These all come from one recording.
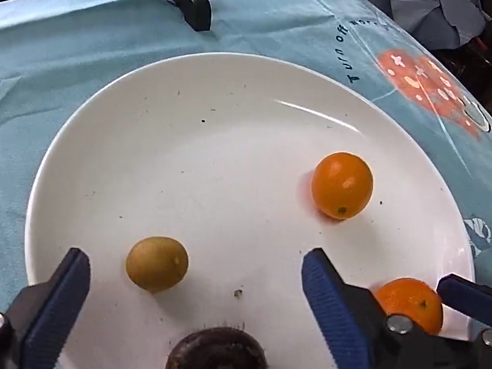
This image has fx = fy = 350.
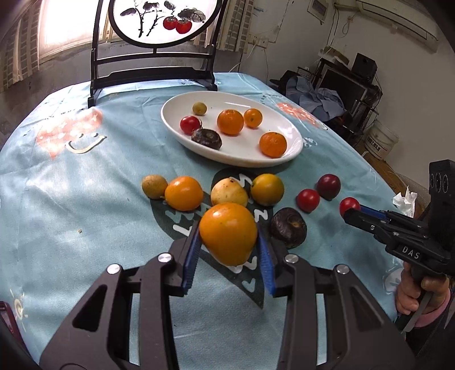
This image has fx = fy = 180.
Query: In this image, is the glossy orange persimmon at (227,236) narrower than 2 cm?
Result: no
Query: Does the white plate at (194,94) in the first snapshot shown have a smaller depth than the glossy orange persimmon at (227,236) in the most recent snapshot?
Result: no
